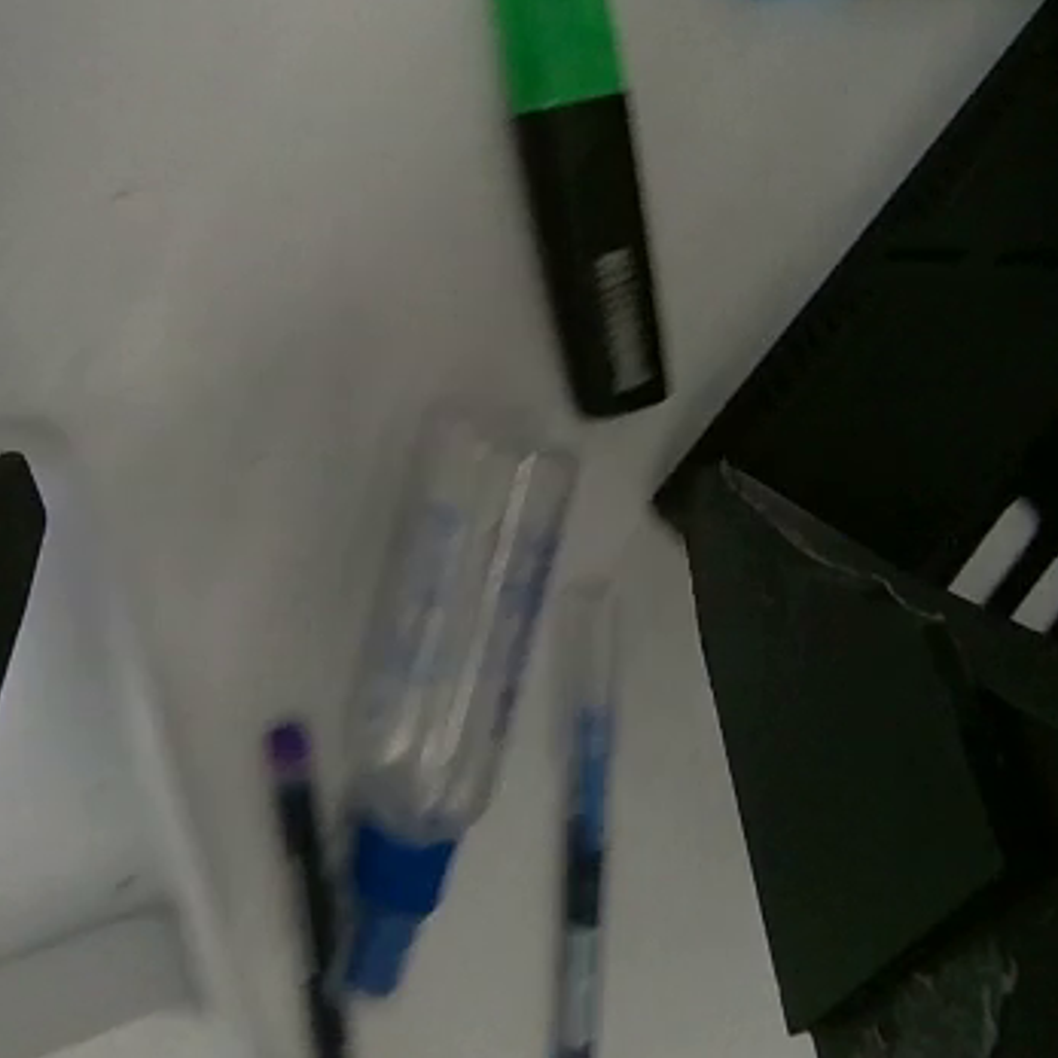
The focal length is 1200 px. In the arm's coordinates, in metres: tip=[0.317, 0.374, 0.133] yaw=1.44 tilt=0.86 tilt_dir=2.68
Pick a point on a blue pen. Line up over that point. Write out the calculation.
Blue pen: pixel (583, 824)
Spot straight below the gripper: (190, 389)
Offset right in the picture ~ 0.092 m
Offset up in the picture ~ -0.108 m
Picture right, in the arm's axes = (cos(yaw), sin(yaw)) = (cos(1.44), sin(1.44)) = (0.130, 0.991)
Picture up, in the arm's axes = (-sin(yaw), cos(yaw)) = (-0.991, 0.130)
Move = offset right * picture right + offset up * picture up = 0.092 * (0.130, 0.991) + (-0.108) * (-0.991, 0.130) = (0.119, 0.077) m
Goal = tip + move = (0.317, 0.374) + (0.119, 0.077) = (0.436, 0.451) m
Length of the move = sqrt(0.119**2 + 0.077**2) = 0.142 m
Lined up to begin with (within 0.02 m)? 0.142 >= 0.02, so no
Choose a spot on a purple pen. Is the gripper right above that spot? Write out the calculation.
Purple pen: pixel (309, 870)
Spot straight below the gripper: (190, 389)
Offset right in the picture ~ 0.025 m
Offset up in the picture ~ -0.110 m
Picture right, in the arm's axes = (cos(yaw), sin(yaw)) = (cos(1.44), sin(1.44)) = (0.130, 0.991)
Picture up, in the arm's axes = (-sin(yaw), cos(yaw)) = (-0.991, 0.130)
Move = offset right * picture right + offset up * picture up = 0.025 * (0.130, 0.991) + (-0.110) * (-0.991, 0.130) = (0.112, 0.010) m
Goal = tip + move = (0.317, 0.374) + (0.112, 0.010) = (0.429, 0.384) m
Length of the move = sqrt(0.112**2 + 0.010**2) = 0.112 m
Lined up (within 0.02 m)? 0.112 >= 0.02, so no
